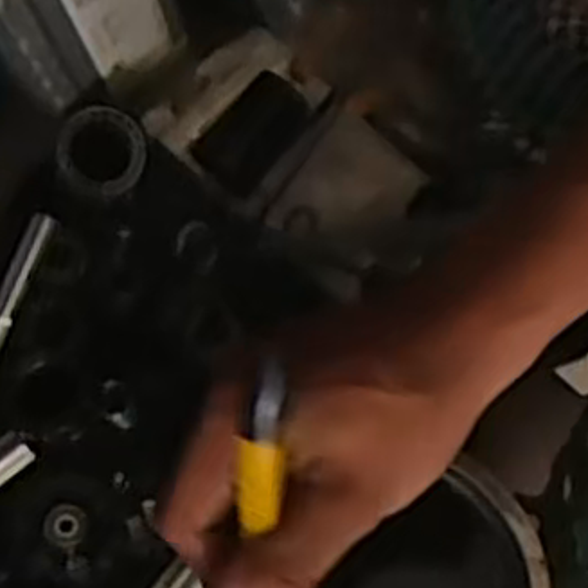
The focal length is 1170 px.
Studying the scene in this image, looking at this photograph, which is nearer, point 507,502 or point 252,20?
point 507,502

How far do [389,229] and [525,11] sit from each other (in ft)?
0.412

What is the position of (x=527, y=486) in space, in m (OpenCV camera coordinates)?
(0.107, 0.089, 0.527)

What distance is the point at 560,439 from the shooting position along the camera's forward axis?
0.536 meters

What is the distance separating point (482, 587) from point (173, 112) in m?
0.289

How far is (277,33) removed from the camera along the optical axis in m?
0.616

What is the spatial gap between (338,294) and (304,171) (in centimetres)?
6.7

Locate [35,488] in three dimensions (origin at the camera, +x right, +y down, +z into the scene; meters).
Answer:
(-0.118, 0.090, 0.557)

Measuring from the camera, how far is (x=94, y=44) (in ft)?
1.861

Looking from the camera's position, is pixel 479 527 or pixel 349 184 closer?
pixel 479 527

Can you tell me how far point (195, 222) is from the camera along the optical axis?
591 millimetres

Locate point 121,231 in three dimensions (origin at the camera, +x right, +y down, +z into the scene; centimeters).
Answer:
(-8.3, -3.0, 59.7)

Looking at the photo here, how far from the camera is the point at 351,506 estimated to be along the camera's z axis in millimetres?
376

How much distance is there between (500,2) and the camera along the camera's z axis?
0.578 metres

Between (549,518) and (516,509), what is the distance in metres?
0.021

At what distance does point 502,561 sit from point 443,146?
20.4 cm

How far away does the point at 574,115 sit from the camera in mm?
570

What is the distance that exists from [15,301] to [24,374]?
0.114 ft

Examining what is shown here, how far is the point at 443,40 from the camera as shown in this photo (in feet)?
1.966

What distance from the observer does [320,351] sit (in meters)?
0.377

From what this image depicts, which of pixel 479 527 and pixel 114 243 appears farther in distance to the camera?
pixel 114 243
